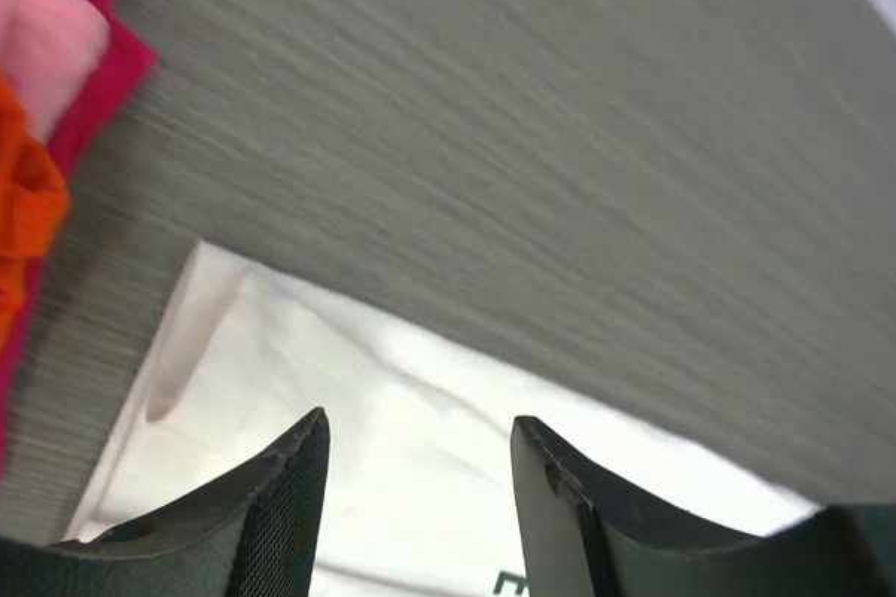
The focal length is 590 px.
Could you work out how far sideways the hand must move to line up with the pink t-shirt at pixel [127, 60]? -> Left: 101 millimetres.
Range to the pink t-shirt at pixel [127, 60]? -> Around 197 millimetres.
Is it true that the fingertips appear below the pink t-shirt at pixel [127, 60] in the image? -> Yes.
